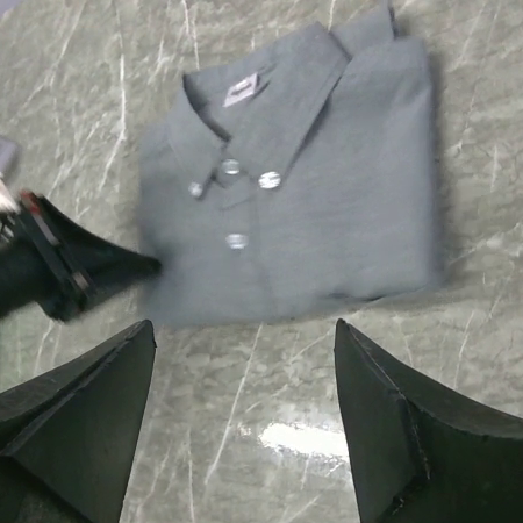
By how much, and which way, is the small tag located at (239,92) off to the side of the gripper? Report lengths in centimeters. Just the number. Count right as positive.
-1.2
If we only count the gripper's forward direction, how far is the small tag located at (239,92) from the fingertips? Report lengths in centimeters. Just the number.
28.2
how much further does the gripper need to advance to be level with the white button located at (270,179)
Report lengths in centimeters. Just the number.
20.6
how far sideways is the white button located at (270,179) from the tool tip
Report lengths in centimeters. Just the number. Count right as positive.
1.3
